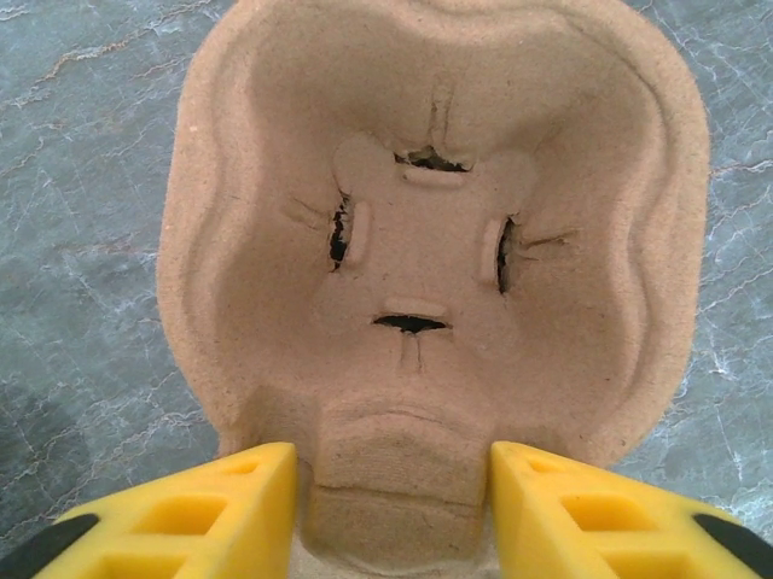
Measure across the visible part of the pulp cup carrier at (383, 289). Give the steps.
Real span: about 10.7 cm
Endpoints: (158, 289), (697, 289)
Span in pixels = 697 - 158 = 539 px
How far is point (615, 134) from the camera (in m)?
0.10
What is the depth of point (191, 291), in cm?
9.5
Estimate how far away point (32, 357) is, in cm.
18.3
